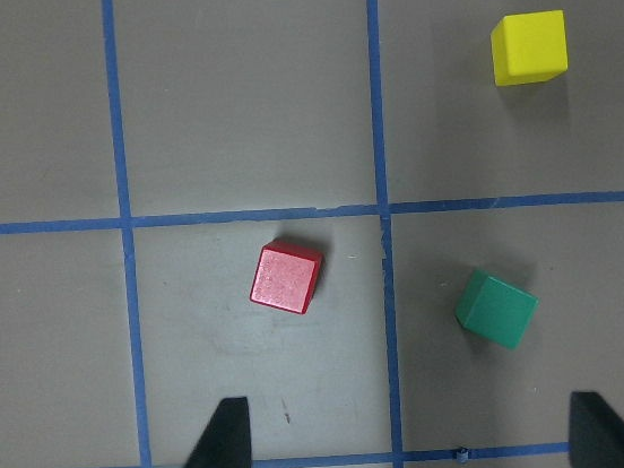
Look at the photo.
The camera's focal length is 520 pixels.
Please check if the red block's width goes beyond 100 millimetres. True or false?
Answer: false
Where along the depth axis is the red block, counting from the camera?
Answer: approximately 438 millimetres
